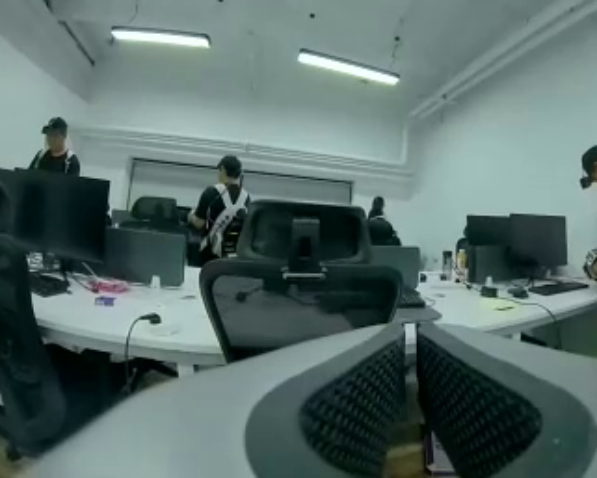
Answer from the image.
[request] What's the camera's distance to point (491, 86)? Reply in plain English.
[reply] About 237cm from the camera.
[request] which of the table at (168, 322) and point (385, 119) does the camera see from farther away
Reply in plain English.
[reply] It would be point (385, 119).
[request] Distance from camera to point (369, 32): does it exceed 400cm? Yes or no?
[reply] no
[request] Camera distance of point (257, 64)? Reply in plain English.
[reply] Point (257, 64) sits about 374cm away.
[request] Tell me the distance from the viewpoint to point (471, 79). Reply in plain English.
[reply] Depth: 241cm.
